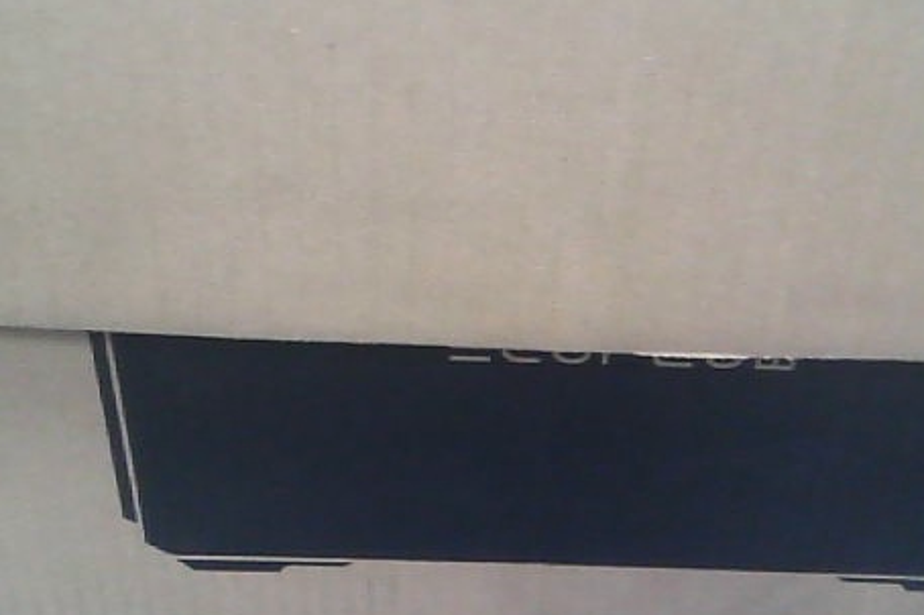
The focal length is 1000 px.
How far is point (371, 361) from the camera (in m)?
0.242
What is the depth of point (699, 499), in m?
0.262
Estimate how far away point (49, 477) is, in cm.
25.9
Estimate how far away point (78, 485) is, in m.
0.260
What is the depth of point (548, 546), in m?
0.272
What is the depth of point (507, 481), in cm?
26.0
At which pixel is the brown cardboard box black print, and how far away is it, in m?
(328, 347), 0.240 m
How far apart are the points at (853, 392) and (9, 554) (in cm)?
22.6
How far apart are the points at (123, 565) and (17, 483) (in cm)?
3.6
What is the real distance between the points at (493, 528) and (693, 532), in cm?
5.4
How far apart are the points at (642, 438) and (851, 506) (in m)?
0.061
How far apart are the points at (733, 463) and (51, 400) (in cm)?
17.2
